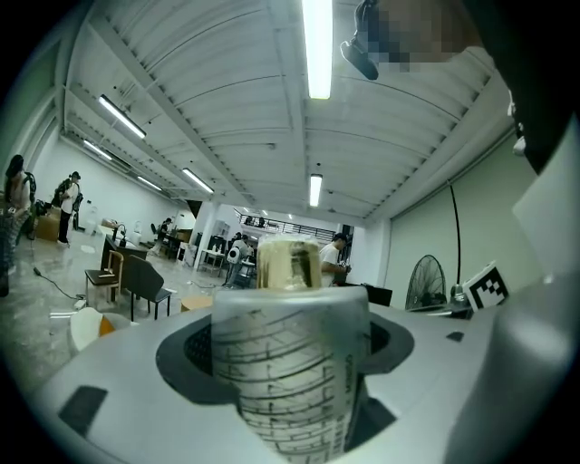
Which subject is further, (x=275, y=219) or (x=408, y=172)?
(x=275, y=219)

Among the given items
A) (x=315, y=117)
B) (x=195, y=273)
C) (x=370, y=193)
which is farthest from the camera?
(x=195, y=273)

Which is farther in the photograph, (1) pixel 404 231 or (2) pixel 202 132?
(1) pixel 404 231

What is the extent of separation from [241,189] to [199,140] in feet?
6.921

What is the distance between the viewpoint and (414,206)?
2.290m

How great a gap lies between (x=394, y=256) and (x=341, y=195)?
2.076 metres

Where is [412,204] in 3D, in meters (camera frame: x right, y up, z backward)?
(2.610, 0.608, -2.313)

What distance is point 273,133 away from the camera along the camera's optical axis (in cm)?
202.5

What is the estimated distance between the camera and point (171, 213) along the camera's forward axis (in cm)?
514.9

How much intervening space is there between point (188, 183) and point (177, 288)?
366.2cm

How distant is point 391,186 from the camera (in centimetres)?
256.6

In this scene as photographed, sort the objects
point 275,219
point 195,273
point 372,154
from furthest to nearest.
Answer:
point 275,219 > point 195,273 > point 372,154

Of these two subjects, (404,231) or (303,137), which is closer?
(303,137)

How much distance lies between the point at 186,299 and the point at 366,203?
4458 mm

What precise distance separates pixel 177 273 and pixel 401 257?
6103 millimetres

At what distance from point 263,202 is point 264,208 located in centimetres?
24.3

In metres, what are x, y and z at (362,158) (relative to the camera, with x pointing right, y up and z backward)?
(1.299, 1.342, -2.107)

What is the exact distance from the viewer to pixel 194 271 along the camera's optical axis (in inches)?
171.23

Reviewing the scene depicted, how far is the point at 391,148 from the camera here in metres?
1.681

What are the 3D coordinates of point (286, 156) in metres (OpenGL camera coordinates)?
(-0.074, 1.541, -2.537)

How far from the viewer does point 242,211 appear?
5902 mm

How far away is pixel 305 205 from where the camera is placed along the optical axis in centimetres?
440.5

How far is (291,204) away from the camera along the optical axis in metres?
4.800
